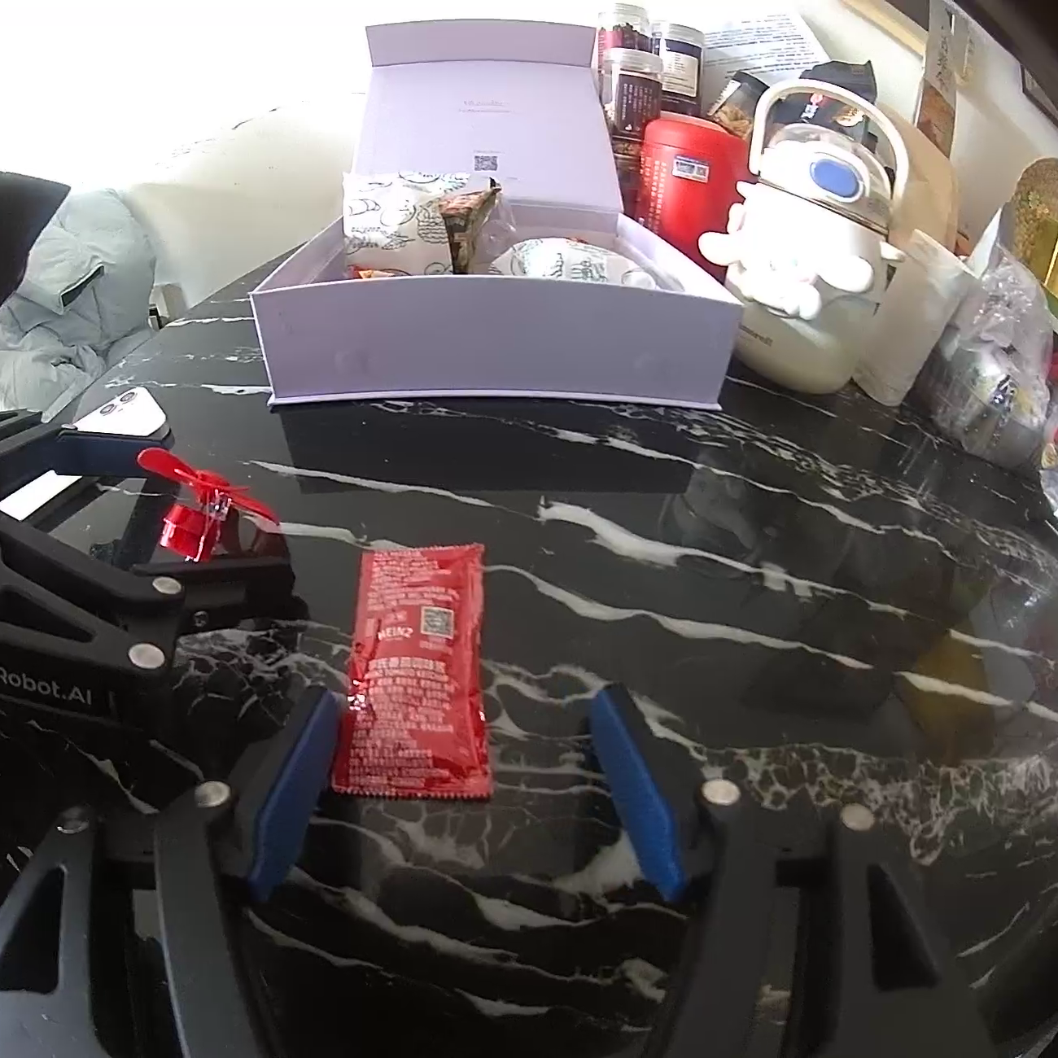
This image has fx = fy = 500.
**Question:** Starting from the centre of the picture, which direction leads toward the white character kettle, right or left?
**Answer:** Right.

**Question:** If the white character kettle were nudged away from the picture's centre line, which way would it travel, left or right?
**Answer:** Right.

**Question:** Calling sorted(objects, key=lambda o: o.y) on pixel coordinates with y pointing down, which is first, the red Heinz ketchup packet seen at [419, 666] or the white character kettle?
**Answer:** The white character kettle.

